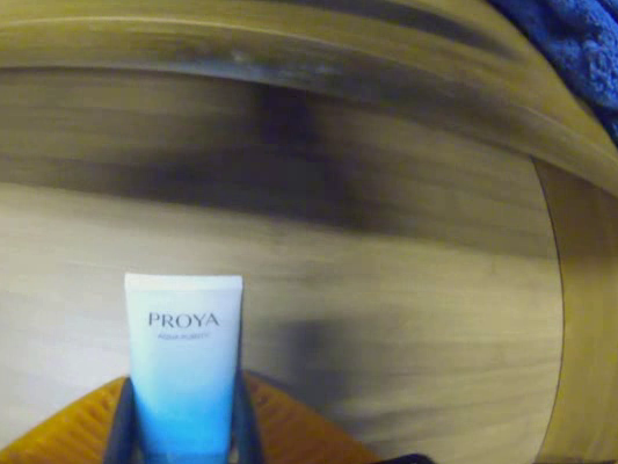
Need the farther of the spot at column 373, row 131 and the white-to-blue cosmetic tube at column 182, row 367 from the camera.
the spot at column 373, row 131
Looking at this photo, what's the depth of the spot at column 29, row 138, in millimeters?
170 mm
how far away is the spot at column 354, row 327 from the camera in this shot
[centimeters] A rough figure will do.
18 cm
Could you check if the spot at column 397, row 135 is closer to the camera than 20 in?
yes
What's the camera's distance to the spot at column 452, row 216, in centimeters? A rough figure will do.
22 cm
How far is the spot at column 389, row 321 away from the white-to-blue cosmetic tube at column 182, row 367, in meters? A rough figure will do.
0.11 m
